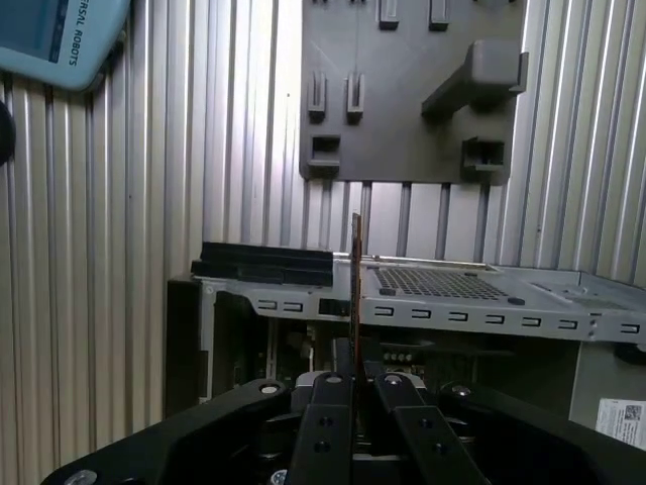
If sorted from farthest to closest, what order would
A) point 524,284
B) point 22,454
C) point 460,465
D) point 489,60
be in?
point 22,454 → point 524,284 → point 489,60 → point 460,465

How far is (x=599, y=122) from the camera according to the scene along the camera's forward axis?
385mm

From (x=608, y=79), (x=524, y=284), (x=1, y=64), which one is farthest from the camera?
(x=608, y=79)

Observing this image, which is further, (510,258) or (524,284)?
(510,258)

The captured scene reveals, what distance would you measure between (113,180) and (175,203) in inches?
2.57

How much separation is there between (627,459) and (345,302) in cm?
16.3

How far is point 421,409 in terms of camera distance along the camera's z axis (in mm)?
99

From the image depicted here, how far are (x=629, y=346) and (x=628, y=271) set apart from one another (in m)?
0.201

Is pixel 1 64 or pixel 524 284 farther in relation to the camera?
pixel 1 64

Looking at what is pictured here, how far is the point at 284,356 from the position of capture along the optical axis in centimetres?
40.0

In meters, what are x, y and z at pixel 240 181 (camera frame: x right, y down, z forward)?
(-0.082, -0.064, 0.393)

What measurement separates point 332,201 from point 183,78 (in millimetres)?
187

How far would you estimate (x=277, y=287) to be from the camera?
24.1cm

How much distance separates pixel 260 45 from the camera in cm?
37.9

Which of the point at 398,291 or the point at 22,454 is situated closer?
the point at 398,291

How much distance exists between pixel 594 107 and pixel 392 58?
203 millimetres

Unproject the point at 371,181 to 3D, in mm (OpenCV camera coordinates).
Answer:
(48, -64, 394)

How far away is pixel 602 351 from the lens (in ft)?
0.832

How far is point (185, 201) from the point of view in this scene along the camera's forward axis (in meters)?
0.396

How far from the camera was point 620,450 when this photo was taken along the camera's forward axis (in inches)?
3.25

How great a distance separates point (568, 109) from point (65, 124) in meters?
0.494

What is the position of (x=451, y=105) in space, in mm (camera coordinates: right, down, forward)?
(108, -119, 334)

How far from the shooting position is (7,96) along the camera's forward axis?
38.9 cm
